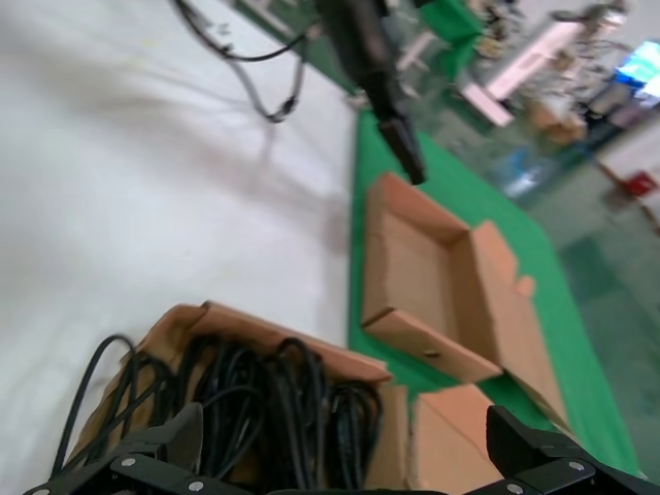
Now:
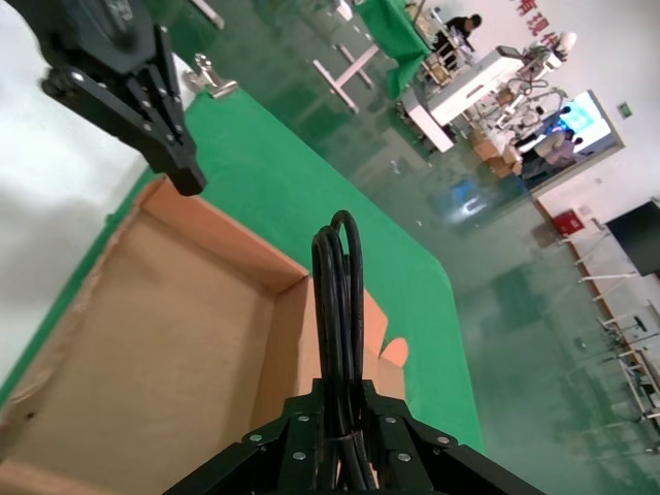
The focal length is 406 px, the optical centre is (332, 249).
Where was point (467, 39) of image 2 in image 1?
[512, 7]
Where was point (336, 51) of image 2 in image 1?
hidden
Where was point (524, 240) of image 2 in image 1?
[593, 207]
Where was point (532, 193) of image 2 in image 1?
[595, 157]
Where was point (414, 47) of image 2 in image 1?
[468, 29]
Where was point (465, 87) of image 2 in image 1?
[522, 58]
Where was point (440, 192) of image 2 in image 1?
[502, 166]
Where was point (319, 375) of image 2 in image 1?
[494, 290]
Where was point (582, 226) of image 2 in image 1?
[655, 186]
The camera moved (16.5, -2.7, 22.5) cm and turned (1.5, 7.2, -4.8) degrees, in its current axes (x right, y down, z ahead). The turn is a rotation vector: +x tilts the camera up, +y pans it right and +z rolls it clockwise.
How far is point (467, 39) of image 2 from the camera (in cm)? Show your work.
In image 1: (512, 7)
Lens distortion: small
Without the rotation = (512, 7) rotated by (-1.5, -7.2, 4.8) degrees = (469, 45)
Parallax in y = 45 − 39 = 6 px, too small to triangulate
Depth ≈ 539.8 cm
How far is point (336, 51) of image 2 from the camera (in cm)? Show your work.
In image 1: hidden, so can't triangulate
Depth ≈ 415.9 cm
